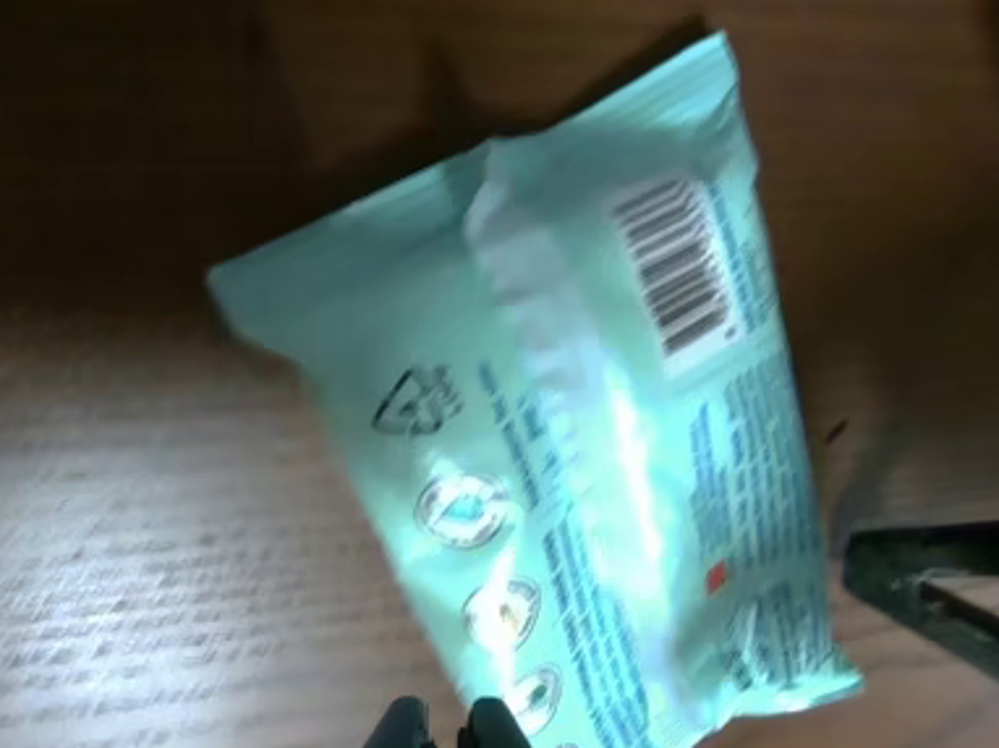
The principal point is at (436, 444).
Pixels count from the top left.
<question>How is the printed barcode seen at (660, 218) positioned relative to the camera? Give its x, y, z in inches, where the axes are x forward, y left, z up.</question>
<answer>(4.8, -1.3, 1.3)</answer>
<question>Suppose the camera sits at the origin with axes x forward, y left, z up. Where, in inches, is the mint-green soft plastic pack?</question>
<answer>(4.6, -0.5, 0.7)</answer>
